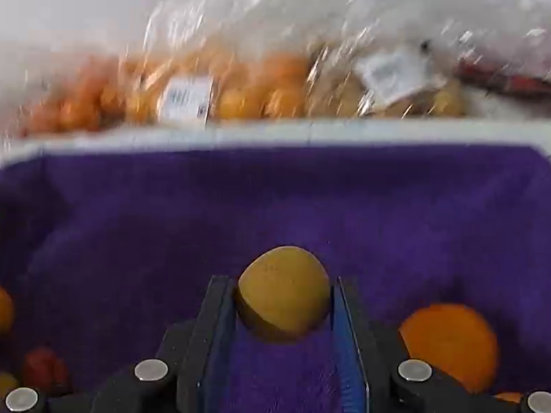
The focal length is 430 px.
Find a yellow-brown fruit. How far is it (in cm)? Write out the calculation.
Location: (284, 293)
Edge pixels: (248, 321), (321, 265)
Size in pixels = √((321 - 248)² + (321 - 265)²) = 92 px
Real size ≈ 2.5 cm
Distance from the camera = focal length · real size / size in pixels = 430 · 2.5 / 92 = 11.7 cm
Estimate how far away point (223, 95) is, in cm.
30.0
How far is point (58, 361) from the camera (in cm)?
17.7
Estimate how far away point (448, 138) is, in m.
0.21
